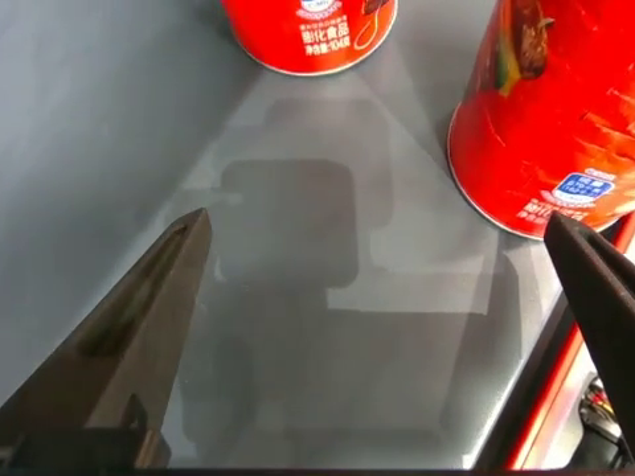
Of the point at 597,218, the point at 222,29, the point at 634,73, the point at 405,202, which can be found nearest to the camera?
the point at 634,73

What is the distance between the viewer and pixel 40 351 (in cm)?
15.0

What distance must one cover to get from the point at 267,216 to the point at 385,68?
7.0 cm

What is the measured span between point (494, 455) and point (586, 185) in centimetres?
8.1

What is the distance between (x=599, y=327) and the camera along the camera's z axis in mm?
93

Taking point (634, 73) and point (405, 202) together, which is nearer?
point (634, 73)

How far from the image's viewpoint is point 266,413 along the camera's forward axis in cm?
13.3

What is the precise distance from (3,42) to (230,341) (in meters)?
0.16

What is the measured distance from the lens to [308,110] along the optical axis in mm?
159

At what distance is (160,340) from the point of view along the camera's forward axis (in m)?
0.09

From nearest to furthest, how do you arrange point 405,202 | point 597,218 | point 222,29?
point 597,218 → point 405,202 → point 222,29

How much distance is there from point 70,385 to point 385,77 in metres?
0.14

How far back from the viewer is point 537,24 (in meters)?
0.08

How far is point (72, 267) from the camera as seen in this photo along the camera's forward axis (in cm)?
15.7

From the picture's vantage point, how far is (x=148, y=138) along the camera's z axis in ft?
0.55

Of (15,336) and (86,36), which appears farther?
(86,36)

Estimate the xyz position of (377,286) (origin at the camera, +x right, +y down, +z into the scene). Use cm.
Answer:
(2.0, 1.6, 13.8)

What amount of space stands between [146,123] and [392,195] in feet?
0.32

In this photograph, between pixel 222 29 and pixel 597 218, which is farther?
pixel 222 29

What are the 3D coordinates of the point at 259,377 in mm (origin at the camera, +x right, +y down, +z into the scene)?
(-18, 44, 136)

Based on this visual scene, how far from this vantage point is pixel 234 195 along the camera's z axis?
0.508 ft

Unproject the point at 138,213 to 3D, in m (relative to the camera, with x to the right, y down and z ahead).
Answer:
(-0.064, -0.009, 0.159)
